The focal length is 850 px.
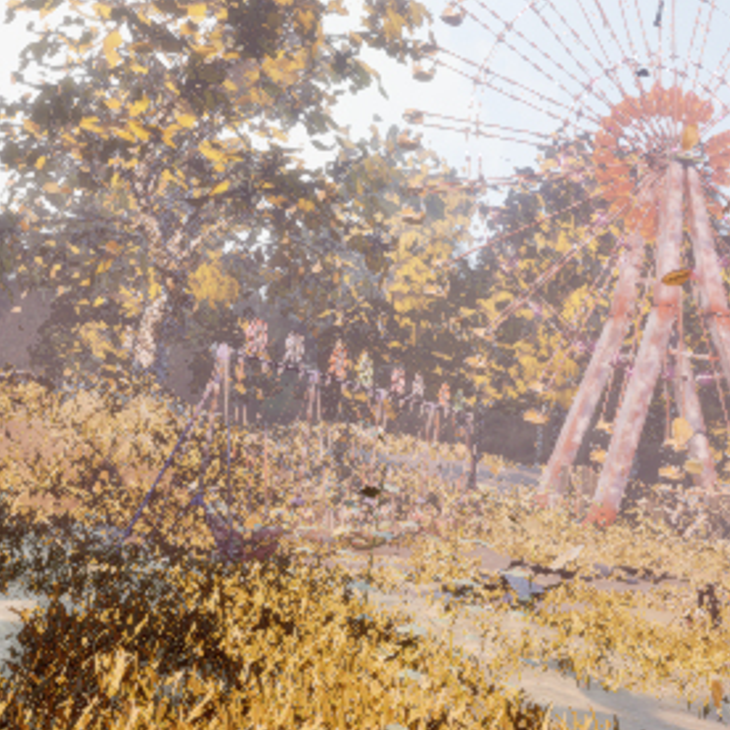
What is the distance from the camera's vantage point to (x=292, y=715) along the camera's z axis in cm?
858

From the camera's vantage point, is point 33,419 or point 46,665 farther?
point 33,419

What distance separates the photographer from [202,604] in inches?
522

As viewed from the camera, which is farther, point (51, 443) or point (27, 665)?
point (51, 443)

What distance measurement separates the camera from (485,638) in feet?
48.1

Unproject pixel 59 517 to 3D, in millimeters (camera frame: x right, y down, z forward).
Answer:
(-9771, 4467, 29331)

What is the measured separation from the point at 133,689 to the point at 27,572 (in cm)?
741

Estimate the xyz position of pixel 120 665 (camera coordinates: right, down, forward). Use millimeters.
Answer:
(-2394, 2804, 9311)

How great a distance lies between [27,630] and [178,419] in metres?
29.9

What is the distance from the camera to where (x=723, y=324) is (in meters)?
59.7

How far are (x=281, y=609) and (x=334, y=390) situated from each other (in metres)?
60.7

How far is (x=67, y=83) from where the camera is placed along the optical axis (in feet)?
97.1

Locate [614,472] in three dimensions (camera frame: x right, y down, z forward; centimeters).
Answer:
(1595, 615, 5586)

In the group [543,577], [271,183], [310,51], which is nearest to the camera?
[543,577]

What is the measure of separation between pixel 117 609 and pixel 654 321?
52254 mm

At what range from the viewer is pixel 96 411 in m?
38.6

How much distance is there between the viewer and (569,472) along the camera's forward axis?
6111 cm

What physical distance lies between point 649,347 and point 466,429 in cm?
1720

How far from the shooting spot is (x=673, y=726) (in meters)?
12.1

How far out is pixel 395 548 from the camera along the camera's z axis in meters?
36.9

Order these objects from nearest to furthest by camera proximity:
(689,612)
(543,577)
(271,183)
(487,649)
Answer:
1. (487,649)
2. (689,612)
3. (543,577)
4. (271,183)

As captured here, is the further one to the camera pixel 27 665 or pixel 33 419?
pixel 33 419

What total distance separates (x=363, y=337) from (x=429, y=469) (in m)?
15.9
